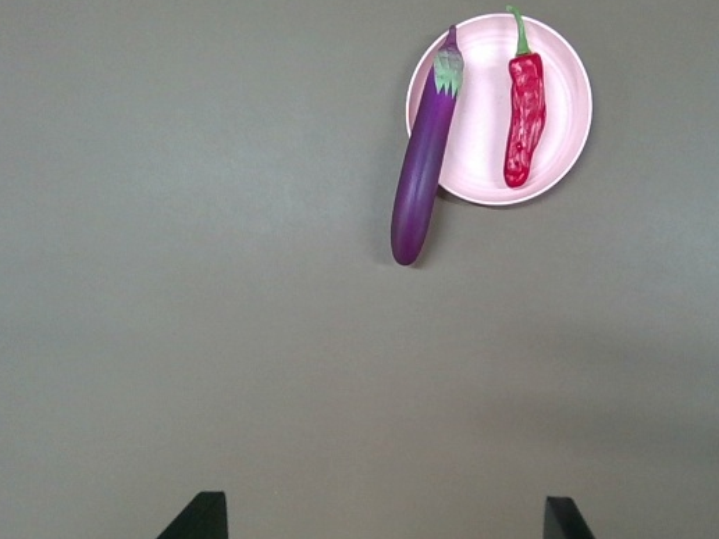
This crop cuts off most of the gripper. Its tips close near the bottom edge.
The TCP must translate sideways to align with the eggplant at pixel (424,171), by 1.4cm to the right.
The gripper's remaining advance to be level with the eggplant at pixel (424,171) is 40.2cm.
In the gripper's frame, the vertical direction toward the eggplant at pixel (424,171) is up.
